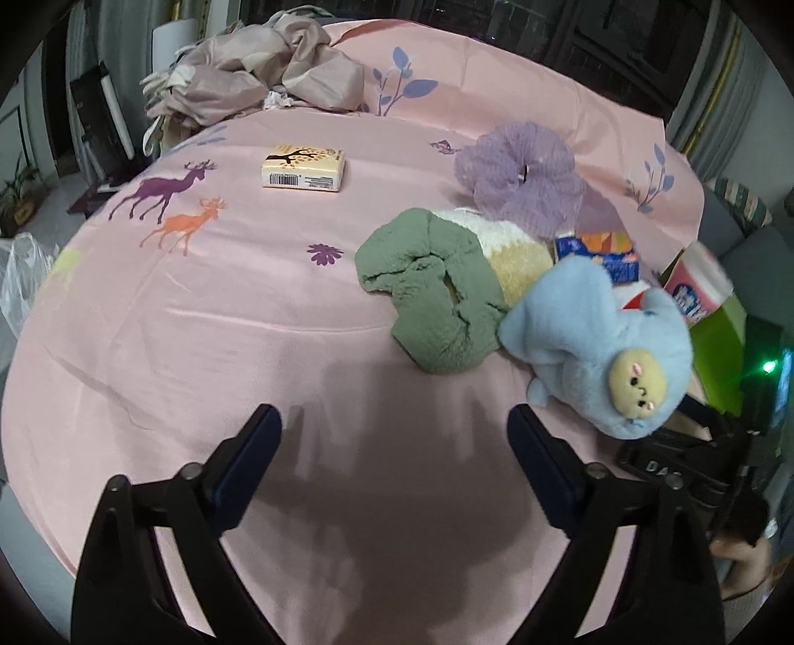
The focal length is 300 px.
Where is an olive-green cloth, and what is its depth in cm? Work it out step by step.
Location: (436, 274)
Edge pixels: (393, 219), (481, 361)
Size in pixels = sqrt((481 - 393)^2 + (361 - 219)^2) = 167 px
Actual size ≈ 9.7 cm
Distance from the camera = focal length * actual size / size in pixels = 300 * 9.7 / 167 = 17.4 cm
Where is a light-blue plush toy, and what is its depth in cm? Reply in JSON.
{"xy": [621, 366], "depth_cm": 10.1}
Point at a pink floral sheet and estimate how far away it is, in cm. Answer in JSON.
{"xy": [392, 520], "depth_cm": 11.3}
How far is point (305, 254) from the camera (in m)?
0.194
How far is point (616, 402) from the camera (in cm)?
10.3
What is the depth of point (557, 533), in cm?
11.7
